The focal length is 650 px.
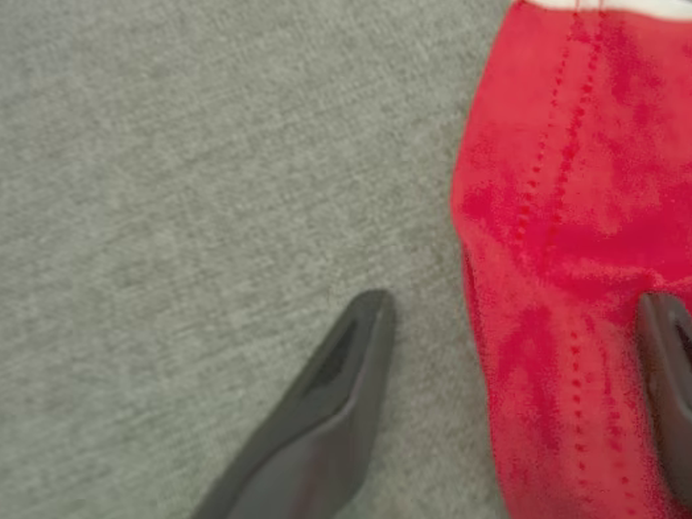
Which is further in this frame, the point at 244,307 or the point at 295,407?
the point at 244,307

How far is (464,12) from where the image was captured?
0.12 metres

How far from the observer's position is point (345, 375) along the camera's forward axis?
0.09m

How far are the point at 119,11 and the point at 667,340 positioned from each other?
0.391ft

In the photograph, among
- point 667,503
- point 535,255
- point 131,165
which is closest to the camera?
point 667,503

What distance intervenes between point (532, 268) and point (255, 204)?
0.153ft

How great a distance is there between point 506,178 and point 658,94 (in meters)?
0.03

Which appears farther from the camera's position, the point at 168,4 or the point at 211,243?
the point at 168,4

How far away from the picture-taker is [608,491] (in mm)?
76

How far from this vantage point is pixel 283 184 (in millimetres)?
112

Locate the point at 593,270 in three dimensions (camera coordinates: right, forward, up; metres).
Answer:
(0.038, 0.094, -0.002)

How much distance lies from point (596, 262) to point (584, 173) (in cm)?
1.5

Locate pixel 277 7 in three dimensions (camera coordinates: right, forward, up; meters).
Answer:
(-0.012, 0.130, 0.048)

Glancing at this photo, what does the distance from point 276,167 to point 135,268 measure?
0.03 metres

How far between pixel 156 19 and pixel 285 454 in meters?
0.09

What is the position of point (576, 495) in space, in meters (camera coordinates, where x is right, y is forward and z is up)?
(0.029, 0.077, -0.030)

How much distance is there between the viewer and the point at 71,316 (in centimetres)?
11.0

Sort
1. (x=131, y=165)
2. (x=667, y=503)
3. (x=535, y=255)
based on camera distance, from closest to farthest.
(x=667, y=503) → (x=535, y=255) → (x=131, y=165)

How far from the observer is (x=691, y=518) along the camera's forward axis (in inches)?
2.87

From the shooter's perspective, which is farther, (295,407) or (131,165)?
(131,165)

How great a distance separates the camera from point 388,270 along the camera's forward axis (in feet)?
0.33

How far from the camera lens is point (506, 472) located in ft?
0.28

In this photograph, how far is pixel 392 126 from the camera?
11.3 centimetres
